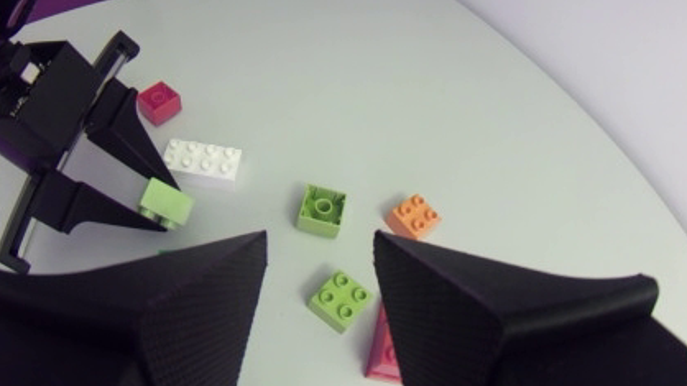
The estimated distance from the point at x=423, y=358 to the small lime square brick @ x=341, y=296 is fifteen centimetres.
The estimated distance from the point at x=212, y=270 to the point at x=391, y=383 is twenty centimetres.
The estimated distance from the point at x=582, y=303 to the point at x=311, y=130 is thirty-one centimetres.
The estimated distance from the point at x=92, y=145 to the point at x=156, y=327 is thirty-one centimetres.
